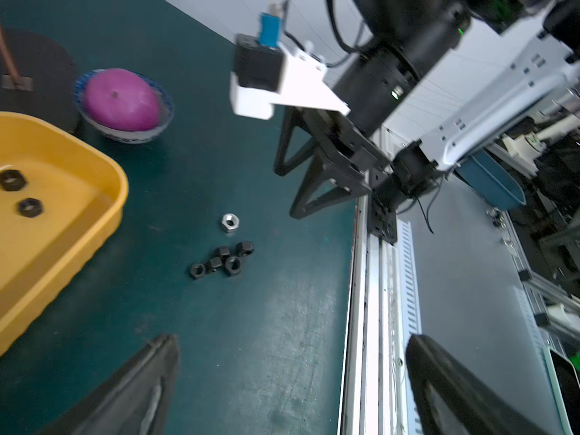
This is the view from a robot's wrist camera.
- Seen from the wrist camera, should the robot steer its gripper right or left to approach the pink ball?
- Left.
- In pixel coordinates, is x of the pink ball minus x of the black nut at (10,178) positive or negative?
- Positive.
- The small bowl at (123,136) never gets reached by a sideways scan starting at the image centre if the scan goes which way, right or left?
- Right.
